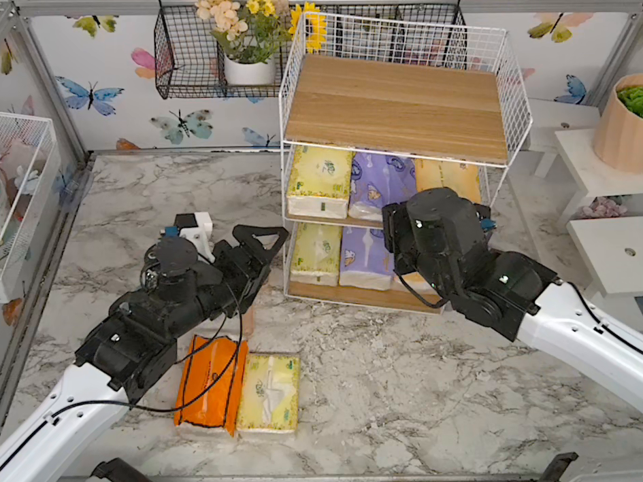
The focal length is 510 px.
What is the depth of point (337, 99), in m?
0.730
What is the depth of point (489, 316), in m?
0.519
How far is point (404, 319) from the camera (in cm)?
96.4
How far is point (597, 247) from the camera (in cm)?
86.6
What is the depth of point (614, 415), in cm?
85.2
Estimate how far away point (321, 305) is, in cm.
97.9
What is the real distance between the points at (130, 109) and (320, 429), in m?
0.798
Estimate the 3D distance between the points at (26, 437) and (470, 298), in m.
0.442
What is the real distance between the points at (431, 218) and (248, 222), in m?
0.618
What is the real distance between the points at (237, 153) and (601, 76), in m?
0.830
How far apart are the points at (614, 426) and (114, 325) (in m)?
0.805
